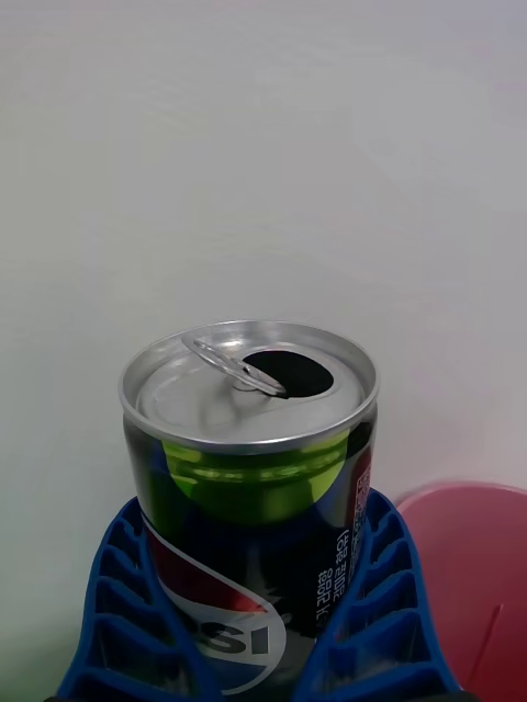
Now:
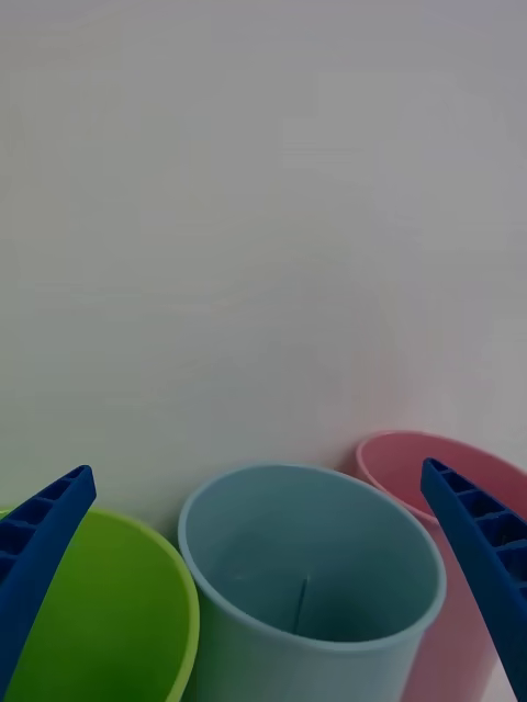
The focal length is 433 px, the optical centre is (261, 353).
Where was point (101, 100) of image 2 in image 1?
out of view
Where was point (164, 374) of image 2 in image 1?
[29, 479]
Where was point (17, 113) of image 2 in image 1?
out of view
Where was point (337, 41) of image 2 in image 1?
out of view
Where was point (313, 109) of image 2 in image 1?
out of view
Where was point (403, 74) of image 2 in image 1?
out of view
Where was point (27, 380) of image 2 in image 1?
out of view
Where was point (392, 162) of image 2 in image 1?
[422, 58]
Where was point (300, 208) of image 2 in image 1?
[237, 174]
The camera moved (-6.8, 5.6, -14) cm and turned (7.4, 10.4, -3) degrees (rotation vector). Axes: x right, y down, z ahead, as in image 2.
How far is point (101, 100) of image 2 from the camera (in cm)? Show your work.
Same point in image 1: out of view, so can't triangulate
Estimated depth ≈ 23.3 cm
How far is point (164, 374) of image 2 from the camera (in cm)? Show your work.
Same point in image 1: (29, 479)
Lens distortion: small
Without the rotation = (29, 479) rotated by (-7.4, -10.4, 3) degrees = (-110, 547)
Disparity in x = -110 − 164 = -274 px
Pixels from centre = -110 − 261 = -371 px
Depth = (focal length × move right − pixels from centre × move ahead) / disparity = (433 × (-6.8) − (-371) × (-14)) / (-274) = (-2944.4 − 5194) / (-274) = -8138.4 / (-274) = 29.7 cm
